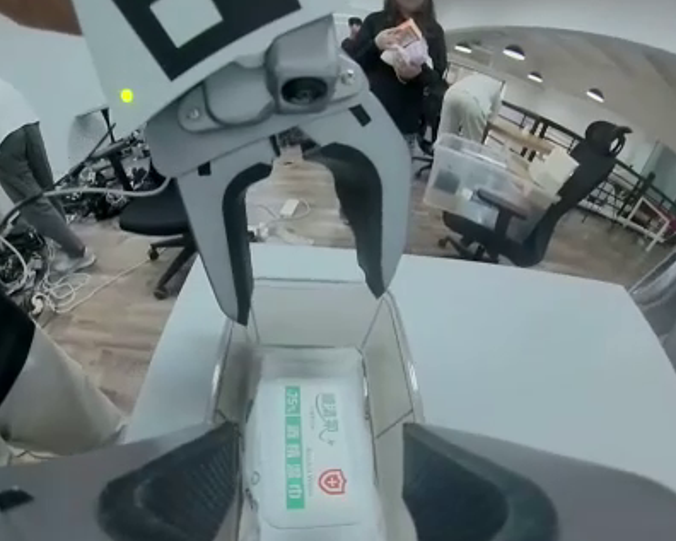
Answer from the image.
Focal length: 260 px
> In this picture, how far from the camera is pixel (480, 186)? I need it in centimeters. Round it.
About 125 cm.
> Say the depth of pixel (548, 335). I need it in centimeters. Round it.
About 37 cm.
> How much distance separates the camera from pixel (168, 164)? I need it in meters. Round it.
About 0.11 m.
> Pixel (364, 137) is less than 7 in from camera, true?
Yes.
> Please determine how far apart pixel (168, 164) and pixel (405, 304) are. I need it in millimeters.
About 350 mm.
